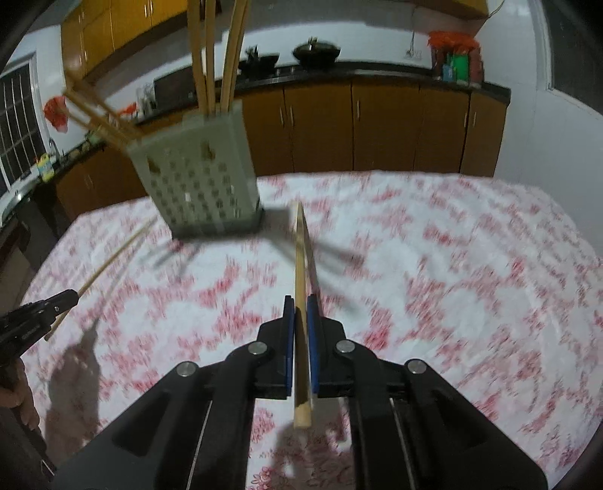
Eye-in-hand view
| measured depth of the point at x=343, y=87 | 105.9 cm |
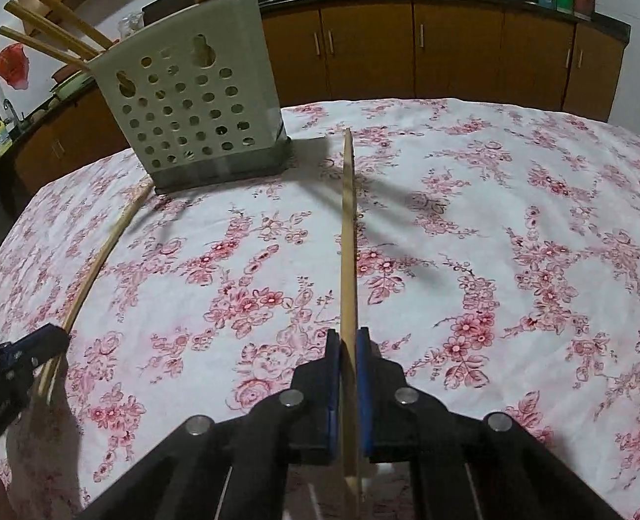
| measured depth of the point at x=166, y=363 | 14.1 cm |
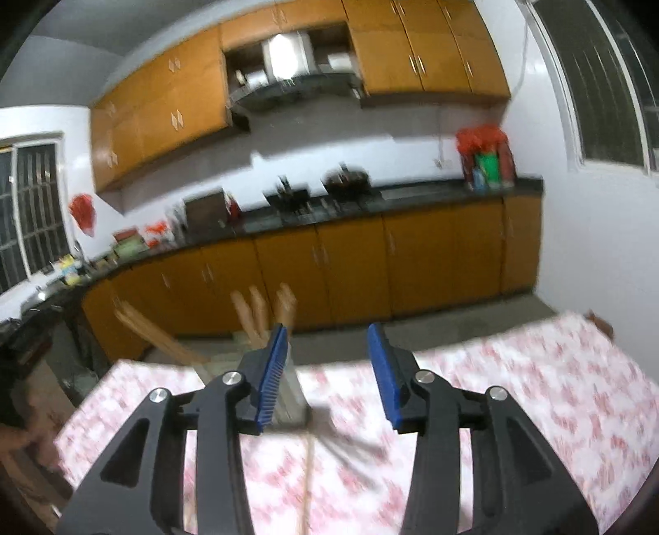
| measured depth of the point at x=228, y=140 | 178.0 cm |
